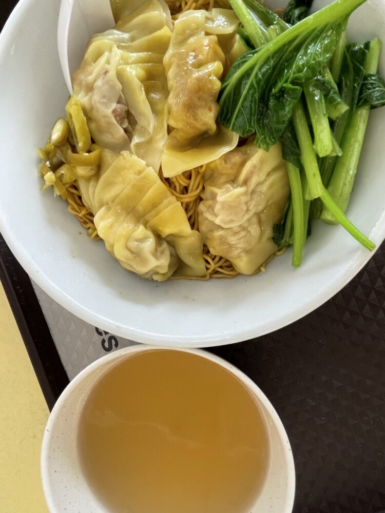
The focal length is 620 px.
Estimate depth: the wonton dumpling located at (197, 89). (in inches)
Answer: 11
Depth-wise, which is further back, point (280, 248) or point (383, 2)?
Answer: point (280, 248)
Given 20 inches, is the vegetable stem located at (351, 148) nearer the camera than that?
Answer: Yes.
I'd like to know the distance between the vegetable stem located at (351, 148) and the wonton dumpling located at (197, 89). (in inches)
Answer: 3
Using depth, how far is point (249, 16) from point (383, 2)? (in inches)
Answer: 2
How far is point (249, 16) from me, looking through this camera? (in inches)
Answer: 11
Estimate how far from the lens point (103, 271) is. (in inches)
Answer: 12
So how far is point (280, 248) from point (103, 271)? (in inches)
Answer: 3
